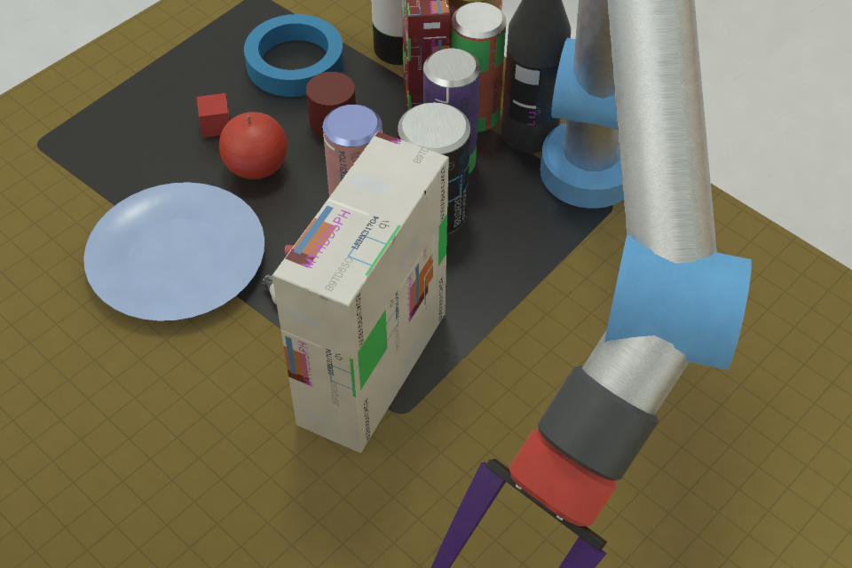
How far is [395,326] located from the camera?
3.182 feet

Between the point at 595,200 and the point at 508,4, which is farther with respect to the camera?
the point at 508,4

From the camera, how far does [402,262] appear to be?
3.038 feet

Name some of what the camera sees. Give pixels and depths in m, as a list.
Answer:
- can (486,47): 1.152 m
- block (213,114): 1.221 m

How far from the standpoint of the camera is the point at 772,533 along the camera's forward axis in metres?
0.968

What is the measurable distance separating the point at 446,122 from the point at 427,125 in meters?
0.018

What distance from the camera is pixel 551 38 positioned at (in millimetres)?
1116

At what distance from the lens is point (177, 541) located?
3.159 feet

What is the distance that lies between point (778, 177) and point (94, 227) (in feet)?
5.633

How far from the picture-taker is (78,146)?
1.234 metres

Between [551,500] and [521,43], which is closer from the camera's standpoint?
[551,500]

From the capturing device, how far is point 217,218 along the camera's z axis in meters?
1.163

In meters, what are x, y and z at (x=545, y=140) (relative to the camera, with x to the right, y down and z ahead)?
(0.120, -0.144, 1.195)

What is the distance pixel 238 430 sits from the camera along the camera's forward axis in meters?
1.027

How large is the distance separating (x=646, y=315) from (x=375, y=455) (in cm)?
34.0

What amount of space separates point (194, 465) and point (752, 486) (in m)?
0.467

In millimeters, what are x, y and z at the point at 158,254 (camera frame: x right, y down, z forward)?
(-256, -28, 1141)

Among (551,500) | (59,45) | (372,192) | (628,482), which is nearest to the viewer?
(551,500)
